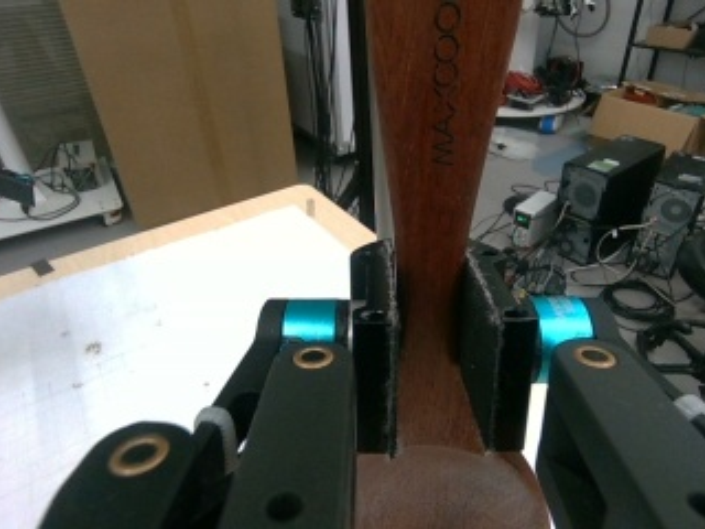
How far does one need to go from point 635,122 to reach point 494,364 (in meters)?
2.619

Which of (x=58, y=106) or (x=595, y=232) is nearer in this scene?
(x=595, y=232)

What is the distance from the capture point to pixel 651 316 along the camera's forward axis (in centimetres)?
141.2

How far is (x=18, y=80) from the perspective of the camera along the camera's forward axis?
2124mm

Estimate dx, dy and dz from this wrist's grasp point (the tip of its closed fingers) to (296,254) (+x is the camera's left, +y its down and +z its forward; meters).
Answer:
(0.093, -0.020, 0.577)

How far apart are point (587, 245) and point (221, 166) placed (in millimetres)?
1508

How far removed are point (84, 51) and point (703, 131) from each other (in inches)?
98.76

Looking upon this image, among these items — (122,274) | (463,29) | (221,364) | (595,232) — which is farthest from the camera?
(595,232)

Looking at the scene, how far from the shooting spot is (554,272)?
5.353 ft

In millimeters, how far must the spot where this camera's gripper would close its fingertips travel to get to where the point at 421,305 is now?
20

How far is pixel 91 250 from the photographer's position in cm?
74.6

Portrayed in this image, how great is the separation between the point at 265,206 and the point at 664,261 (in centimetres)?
140.5

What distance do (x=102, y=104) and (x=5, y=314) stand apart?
1447 millimetres

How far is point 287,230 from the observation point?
74.4cm

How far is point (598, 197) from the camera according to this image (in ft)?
5.026

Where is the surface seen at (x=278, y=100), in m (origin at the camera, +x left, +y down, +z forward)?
(0.316, -0.709, 2.080)

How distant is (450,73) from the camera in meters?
0.068

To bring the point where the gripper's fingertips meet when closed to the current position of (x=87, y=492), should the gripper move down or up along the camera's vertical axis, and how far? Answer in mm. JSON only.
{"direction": "down", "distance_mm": 17}

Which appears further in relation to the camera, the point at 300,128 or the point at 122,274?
the point at 300,128

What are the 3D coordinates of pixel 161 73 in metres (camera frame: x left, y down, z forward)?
(0.714, -0.716, 1.822)

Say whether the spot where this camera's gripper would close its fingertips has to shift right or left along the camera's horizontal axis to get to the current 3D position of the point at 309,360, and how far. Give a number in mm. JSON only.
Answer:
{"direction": "left", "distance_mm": 20}

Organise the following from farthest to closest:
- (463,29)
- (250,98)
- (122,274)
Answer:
(250,98) → (122,274) → (463,29)

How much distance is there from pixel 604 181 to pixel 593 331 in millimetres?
1636

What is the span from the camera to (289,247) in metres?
0.704

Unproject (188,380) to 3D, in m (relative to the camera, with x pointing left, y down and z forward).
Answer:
(0.170, 0.120, 0.505)

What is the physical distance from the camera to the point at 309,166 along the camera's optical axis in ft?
8.229

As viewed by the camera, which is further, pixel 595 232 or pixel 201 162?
pixel 201 162
